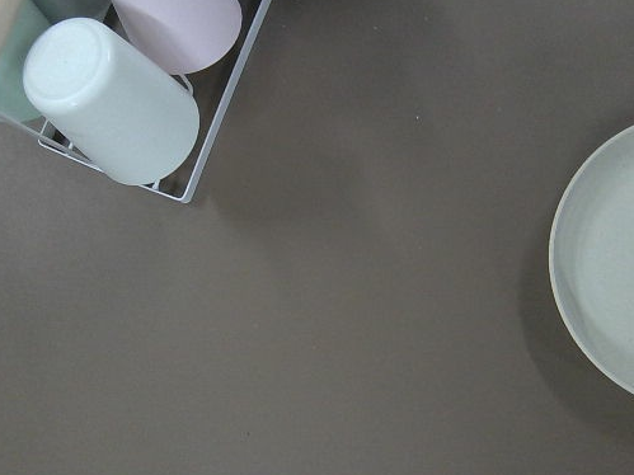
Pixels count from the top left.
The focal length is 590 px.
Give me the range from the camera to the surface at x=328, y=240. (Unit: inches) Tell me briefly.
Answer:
Somewhere near 17.4 inches.
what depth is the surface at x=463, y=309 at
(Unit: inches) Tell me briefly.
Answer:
Around 16.7 inches.
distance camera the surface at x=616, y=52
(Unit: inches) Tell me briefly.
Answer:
Approximately 17.1 inches.
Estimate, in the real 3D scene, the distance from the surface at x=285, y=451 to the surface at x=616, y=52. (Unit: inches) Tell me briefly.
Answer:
Around 14.9 inches, point to point.
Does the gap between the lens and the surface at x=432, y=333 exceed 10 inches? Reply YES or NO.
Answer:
YES.
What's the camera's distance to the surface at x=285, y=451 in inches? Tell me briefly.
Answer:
The surface at x=285, y=451 sits about 16.8 inches away.
